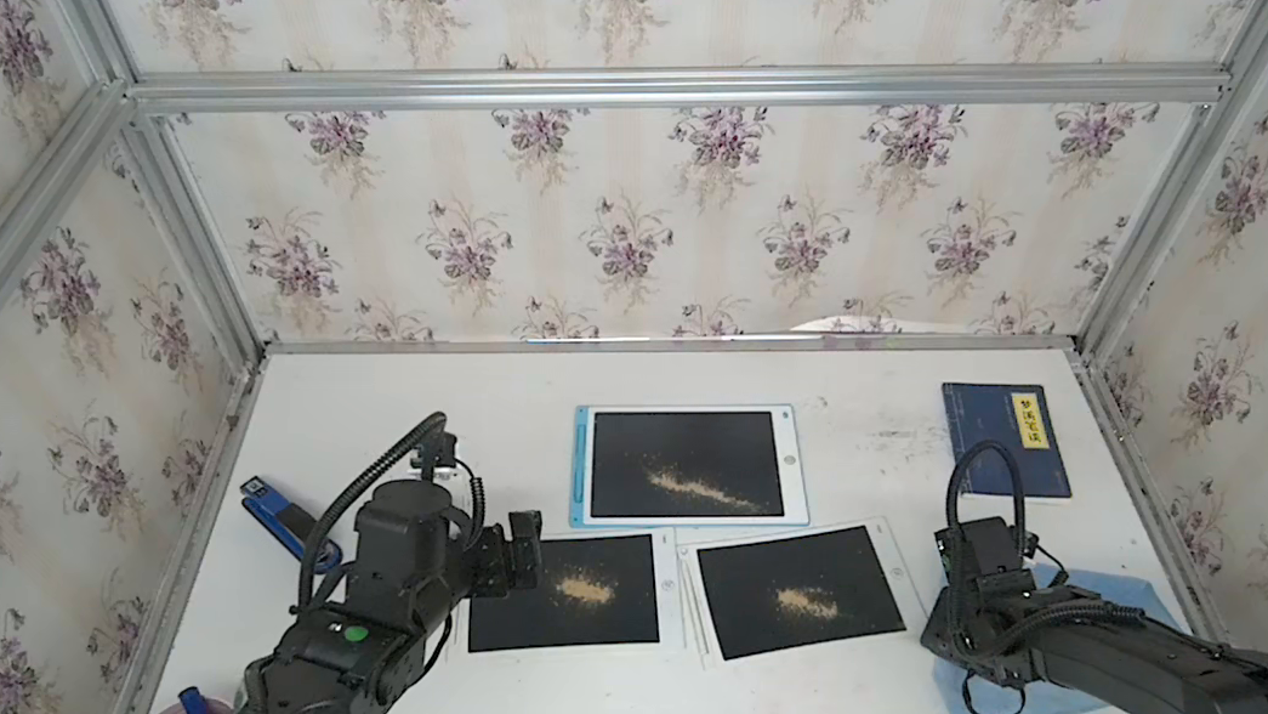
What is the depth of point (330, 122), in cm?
102.5
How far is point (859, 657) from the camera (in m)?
0.95
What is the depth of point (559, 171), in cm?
108.9
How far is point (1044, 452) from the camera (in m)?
1.11
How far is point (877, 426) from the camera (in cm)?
115.3
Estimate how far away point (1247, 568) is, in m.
0.99
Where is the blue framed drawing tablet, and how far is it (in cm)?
(635, 468), 109.8 cm
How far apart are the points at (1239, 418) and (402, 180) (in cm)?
102.0
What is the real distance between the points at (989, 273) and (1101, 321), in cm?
17.9
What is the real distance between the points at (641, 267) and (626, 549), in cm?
39.6
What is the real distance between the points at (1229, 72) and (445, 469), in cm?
92.9
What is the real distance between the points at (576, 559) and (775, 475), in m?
0.27
